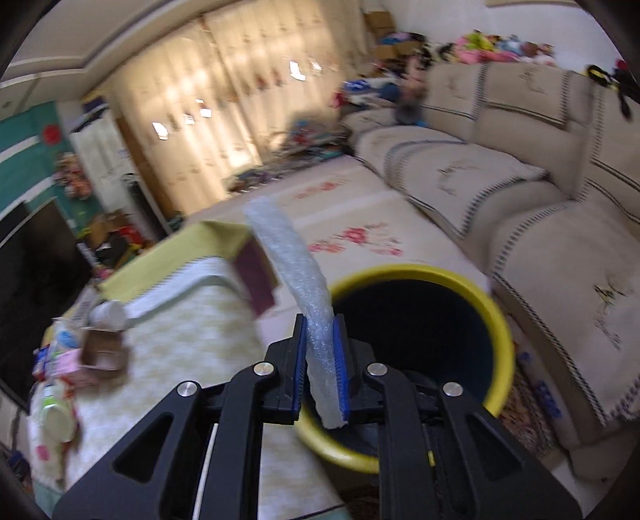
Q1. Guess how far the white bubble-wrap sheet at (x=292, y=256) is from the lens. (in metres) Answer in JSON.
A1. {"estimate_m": 0.13}

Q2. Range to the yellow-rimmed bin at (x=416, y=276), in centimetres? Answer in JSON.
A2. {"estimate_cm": 28}

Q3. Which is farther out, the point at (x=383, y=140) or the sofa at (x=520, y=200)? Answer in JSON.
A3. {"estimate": "point at (x=383, y=140)"}

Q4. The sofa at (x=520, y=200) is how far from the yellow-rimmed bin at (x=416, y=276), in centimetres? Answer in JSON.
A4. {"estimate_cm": 71}

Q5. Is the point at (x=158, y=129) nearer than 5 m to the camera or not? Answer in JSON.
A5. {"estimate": true}

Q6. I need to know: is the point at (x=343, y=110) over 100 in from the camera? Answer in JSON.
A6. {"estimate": false}

